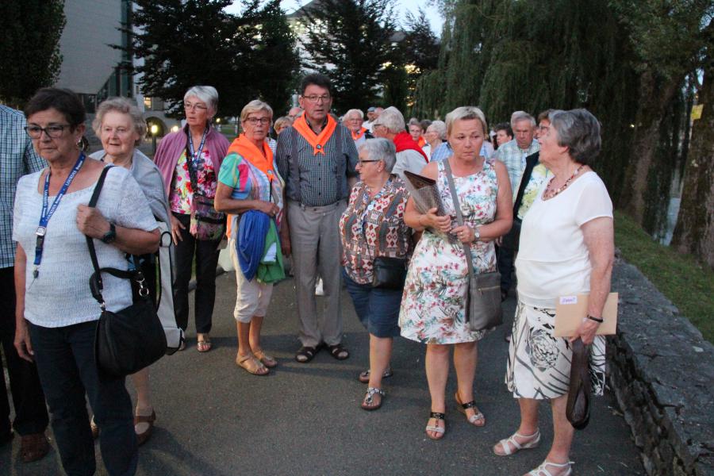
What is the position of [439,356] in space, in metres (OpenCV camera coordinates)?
(0.51, 0.73, 3.54)

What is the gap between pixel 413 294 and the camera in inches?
137

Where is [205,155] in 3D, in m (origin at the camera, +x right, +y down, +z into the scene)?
(-1.22, -0.66, 4.62)

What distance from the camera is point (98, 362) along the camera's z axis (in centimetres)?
246

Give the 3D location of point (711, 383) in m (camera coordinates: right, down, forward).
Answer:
(2.00, 0.82, 3.23)

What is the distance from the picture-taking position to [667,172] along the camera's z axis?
1261 centimetres

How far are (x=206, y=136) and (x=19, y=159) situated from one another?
1692mm

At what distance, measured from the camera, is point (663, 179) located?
1255 centimetres

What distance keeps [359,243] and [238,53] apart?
20260 millimetres

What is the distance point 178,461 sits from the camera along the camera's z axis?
3.18 m

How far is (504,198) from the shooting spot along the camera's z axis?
3.41m

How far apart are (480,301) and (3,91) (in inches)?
651

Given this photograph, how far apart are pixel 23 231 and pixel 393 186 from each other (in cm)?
216

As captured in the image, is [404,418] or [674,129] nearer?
[404,418]

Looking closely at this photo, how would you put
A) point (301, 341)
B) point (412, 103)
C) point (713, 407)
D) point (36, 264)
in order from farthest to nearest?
point (412, 103), point (301, 341), point (713, 407), point (36, 264)

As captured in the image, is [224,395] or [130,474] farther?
[224,395]

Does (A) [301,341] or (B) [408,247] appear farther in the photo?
(A) [301,341]

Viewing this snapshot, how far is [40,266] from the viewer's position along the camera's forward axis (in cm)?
246

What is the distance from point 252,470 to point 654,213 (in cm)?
1217

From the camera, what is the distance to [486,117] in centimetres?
1192

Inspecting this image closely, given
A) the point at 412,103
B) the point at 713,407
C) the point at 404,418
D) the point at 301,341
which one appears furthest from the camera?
the point at 412,103

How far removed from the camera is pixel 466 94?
41.2 feet

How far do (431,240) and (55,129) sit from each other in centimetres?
207
